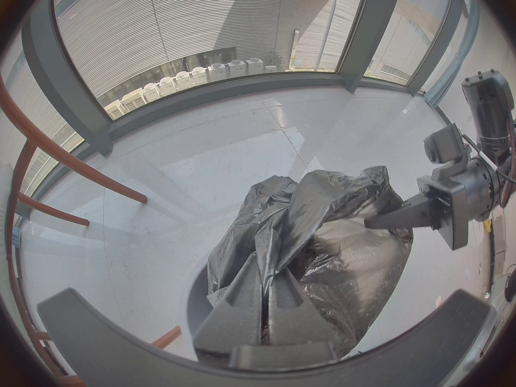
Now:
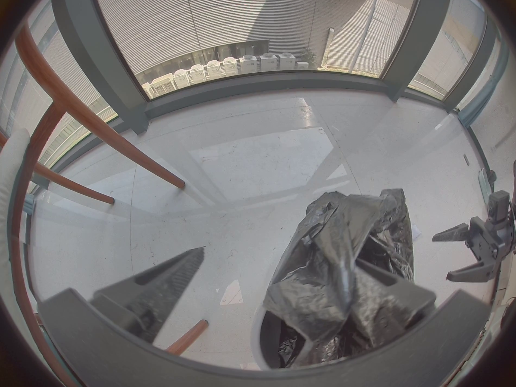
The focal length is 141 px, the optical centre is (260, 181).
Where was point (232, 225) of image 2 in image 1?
[191, 233]
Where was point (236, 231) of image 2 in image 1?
[195, 237]
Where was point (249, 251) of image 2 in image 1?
[209, 255]
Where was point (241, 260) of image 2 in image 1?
[203, 265]
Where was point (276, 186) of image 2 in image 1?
[230, 190]
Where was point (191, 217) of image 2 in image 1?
[155, 229]
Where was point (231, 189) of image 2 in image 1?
[188, 199]
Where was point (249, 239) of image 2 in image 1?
[208, 244]
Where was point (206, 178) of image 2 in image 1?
[166, 190]
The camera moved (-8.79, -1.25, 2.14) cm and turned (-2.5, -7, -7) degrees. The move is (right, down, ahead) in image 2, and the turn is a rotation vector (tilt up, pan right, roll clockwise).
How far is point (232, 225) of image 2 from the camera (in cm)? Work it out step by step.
Match in image 1: (191, 233)
Lens distortion: too large to triangulate
Depth ≈ 36.9 cm
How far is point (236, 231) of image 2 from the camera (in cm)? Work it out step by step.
Match in image 1: (195, 237)
Lens distortion: too large to triangulate
Depth ≈ 36.4 cm
